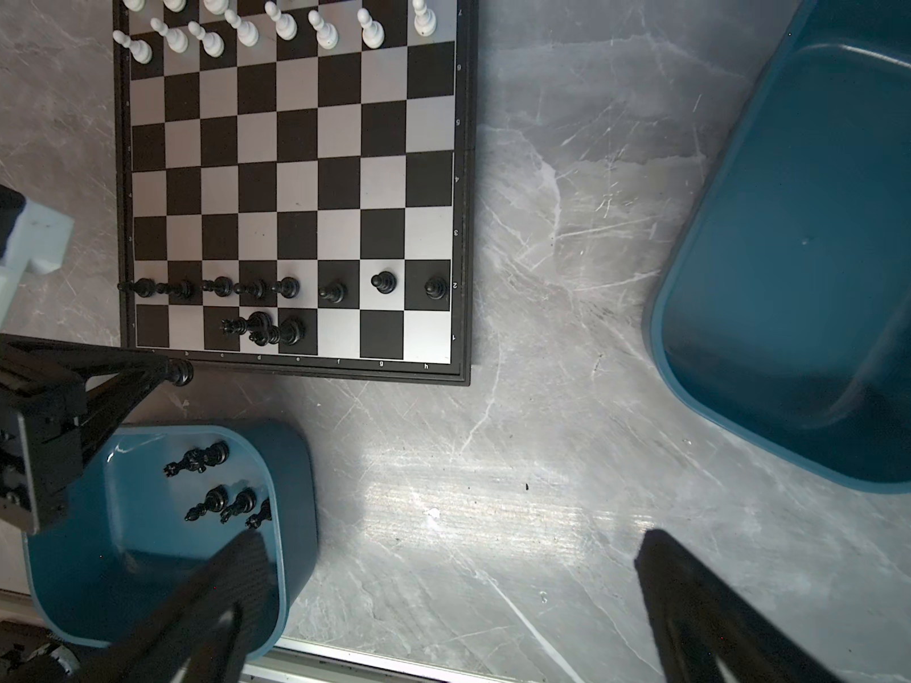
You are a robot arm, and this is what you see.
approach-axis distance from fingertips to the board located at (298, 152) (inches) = 10
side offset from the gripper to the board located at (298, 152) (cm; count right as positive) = -11
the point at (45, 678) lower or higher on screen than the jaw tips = lower
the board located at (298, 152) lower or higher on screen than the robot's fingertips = higher
